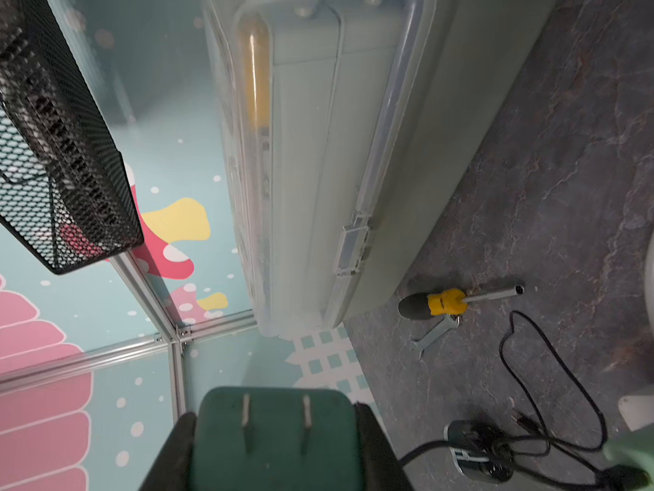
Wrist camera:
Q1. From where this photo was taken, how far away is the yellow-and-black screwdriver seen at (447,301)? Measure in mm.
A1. 381 mm

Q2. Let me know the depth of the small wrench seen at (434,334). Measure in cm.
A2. 45.4 cm

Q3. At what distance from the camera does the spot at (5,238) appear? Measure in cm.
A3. 42.6 cm

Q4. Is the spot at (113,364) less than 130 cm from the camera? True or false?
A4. true

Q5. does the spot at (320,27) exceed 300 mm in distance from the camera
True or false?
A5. false

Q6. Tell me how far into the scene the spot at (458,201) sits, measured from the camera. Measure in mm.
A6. 370 mm

